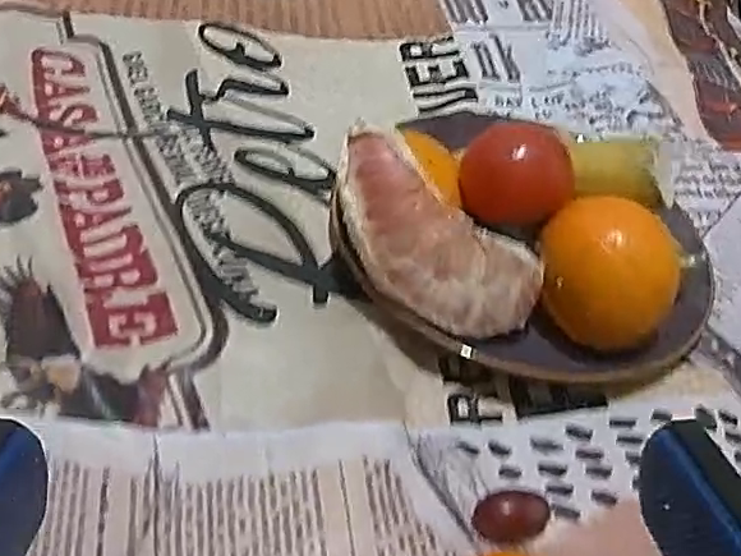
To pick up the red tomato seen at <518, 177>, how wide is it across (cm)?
Roughly 5.0cm.
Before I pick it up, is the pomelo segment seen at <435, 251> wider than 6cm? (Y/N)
N
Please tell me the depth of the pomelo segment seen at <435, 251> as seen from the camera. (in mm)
Depth: 315mm.
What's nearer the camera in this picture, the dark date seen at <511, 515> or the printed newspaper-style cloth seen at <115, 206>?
The nearer one is the dark date.
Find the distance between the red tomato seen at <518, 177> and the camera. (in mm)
About 324mm.
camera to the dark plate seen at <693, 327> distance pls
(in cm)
33.9cm from the camera.
